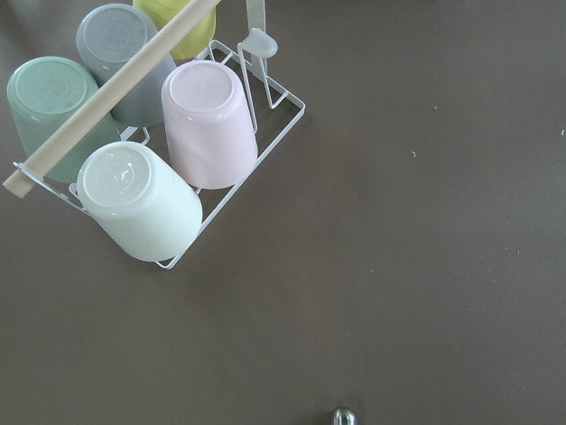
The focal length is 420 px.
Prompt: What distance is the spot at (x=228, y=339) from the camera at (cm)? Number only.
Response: 40.3

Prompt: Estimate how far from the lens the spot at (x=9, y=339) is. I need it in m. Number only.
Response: 0.395

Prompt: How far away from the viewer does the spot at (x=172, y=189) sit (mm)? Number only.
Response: 289

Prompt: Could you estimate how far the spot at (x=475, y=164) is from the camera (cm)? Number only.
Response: 45.7

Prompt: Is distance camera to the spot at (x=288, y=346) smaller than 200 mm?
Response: No

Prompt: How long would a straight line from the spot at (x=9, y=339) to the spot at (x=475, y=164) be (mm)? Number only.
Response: 502

